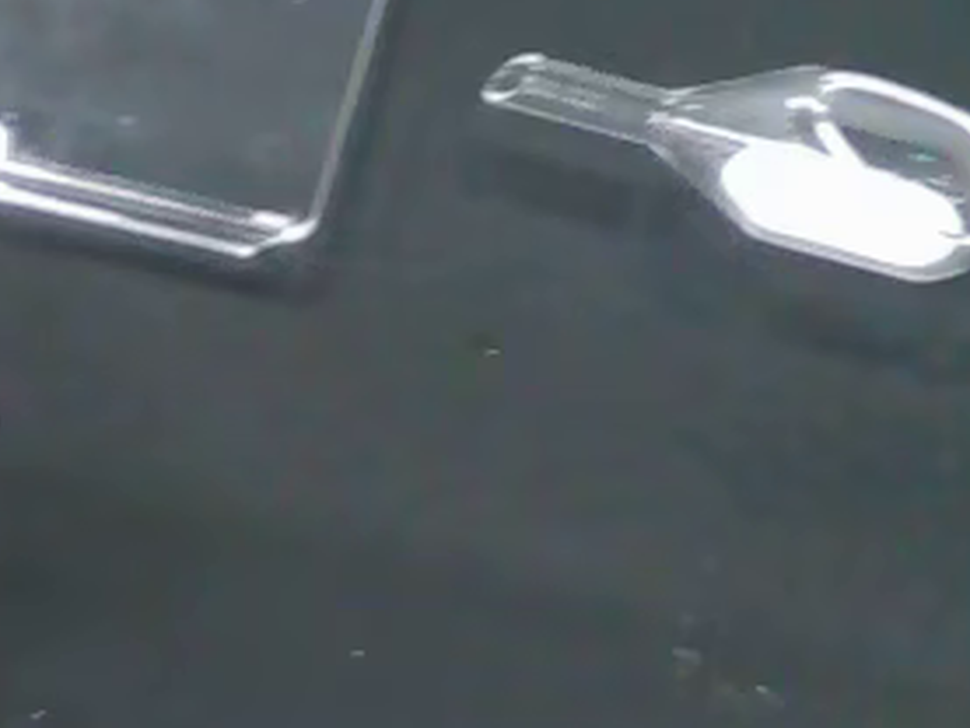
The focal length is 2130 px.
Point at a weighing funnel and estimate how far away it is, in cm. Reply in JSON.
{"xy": [821, 166], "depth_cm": 43.7}
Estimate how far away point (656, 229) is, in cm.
43.7
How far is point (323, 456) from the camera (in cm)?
40.6
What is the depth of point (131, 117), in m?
0.45
